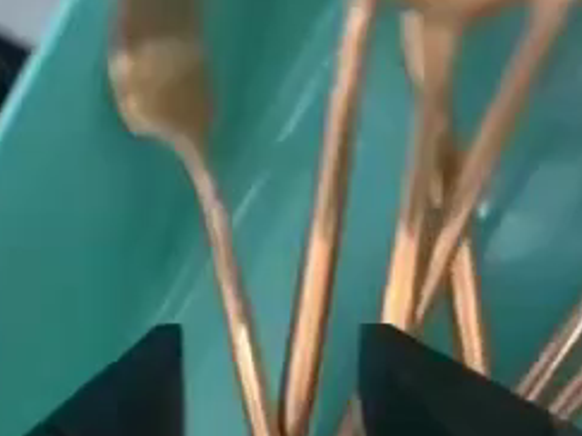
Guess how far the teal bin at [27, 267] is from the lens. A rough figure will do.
It's 6 in away.
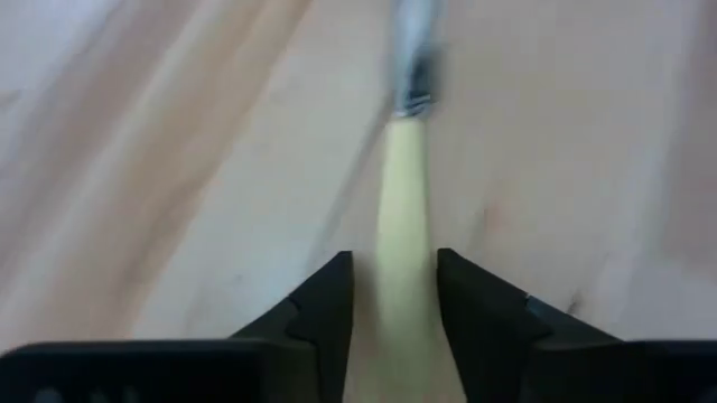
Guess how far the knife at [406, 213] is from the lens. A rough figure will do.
It's 4 in away.
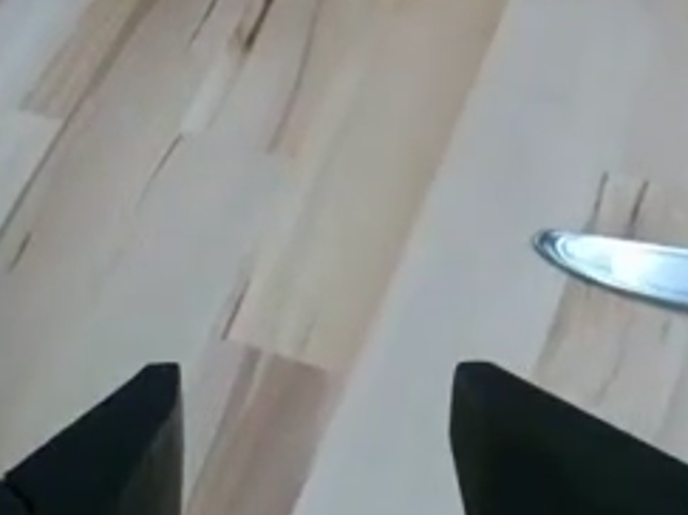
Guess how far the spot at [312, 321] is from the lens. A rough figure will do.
It's 10 in away.
